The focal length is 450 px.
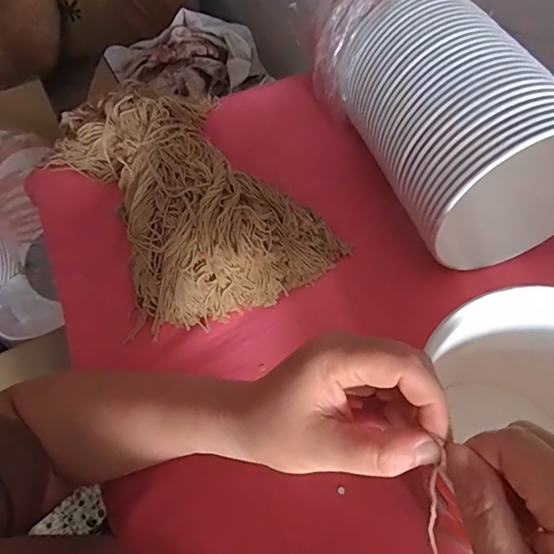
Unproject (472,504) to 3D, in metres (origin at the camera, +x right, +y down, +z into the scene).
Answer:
(0.080, 0.093, 0.183)

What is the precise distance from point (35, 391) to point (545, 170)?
1.571 ft

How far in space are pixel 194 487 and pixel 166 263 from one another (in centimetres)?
20.9

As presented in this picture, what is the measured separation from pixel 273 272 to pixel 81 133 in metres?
0.296

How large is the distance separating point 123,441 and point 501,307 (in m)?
0.262

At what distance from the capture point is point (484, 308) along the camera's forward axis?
0.290 meters

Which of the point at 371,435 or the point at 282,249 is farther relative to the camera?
the point at 282,249

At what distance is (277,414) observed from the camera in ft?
0.748

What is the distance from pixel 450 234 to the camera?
46.6cm

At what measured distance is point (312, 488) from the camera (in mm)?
348

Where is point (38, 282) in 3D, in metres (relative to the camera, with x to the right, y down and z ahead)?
(-0.383, 0.008, 0.725)

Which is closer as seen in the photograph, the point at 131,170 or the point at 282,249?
the point at 282,249

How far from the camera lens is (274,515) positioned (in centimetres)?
33.9

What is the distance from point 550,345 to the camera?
1.018 feet

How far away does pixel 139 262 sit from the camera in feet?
1.495

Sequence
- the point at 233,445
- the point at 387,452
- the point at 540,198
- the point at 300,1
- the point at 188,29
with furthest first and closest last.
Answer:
the point at 188,29, the point at 300,1, the point at 540,198, the point at 233,445, the point at 387,452

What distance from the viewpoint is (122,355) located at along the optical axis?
16.82 inches

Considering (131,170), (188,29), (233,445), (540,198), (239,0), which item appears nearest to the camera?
(233,445)

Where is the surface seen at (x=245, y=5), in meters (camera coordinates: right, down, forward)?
(-0.089, -0.756, 1.256)

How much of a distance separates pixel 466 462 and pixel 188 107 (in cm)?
55.5

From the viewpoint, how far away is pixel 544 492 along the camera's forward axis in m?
0.169

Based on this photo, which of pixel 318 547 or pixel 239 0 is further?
pixel 239 0

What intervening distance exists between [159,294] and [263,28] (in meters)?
1.145
